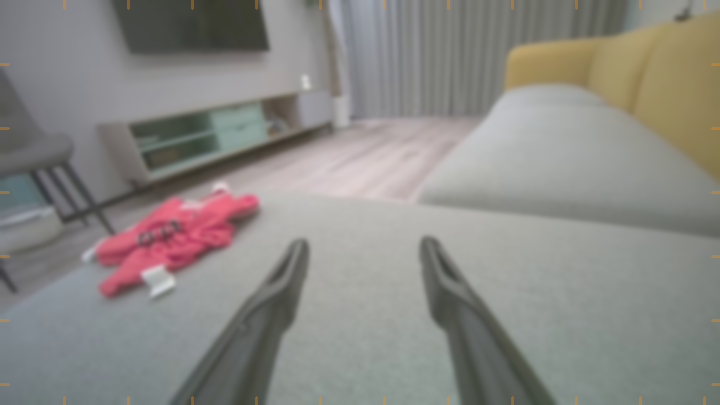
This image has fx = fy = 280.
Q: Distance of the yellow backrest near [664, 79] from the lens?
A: 87 cm.
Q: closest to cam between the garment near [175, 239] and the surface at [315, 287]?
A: The surface at [315, 287].
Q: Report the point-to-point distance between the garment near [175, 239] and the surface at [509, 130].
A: 90 cm.
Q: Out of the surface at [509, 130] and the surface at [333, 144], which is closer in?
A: The surface at [509, 130].
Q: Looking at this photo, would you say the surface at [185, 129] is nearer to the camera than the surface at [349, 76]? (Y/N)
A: Y.
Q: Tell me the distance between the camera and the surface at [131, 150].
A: 158 cm.
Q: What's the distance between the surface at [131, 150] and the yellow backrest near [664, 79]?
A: 247 cm.
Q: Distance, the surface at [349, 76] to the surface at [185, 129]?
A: 243 cm.
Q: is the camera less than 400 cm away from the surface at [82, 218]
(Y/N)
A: Y.
